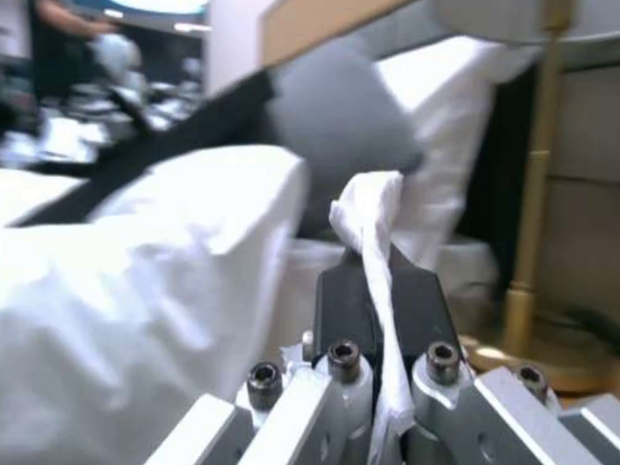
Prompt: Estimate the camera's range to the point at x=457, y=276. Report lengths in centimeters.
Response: The camera is 59.2 centimeters from the point at x=457, y=276.

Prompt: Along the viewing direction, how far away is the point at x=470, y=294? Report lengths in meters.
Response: Close to 0.602 meters.

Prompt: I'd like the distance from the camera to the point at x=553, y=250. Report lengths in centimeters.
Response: The point at x=553, y=250 sits about 58.4 centimeters away.

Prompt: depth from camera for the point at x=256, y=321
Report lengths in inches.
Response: About 16.2 inches from the camera.

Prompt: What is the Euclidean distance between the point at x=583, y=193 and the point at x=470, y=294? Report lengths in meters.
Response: I get 0.192 meters.

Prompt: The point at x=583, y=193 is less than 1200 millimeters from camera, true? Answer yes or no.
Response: yes

